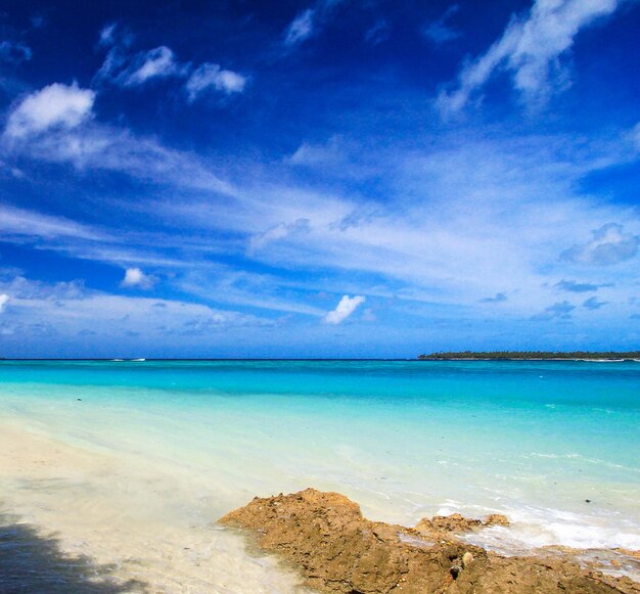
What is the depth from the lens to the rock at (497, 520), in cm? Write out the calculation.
Opposite edges: (485, 519), (509, 521)
True size across the line of sight ≈ 28.8 cm
Apparent size = √((509 − 485)² + (521 − 519)²) = 24 px
Focal length ≈ 460 px
Depth = focal length × true size ÷ apparent size = 460 × 28.8 ÷ 24 = 552.0 cm
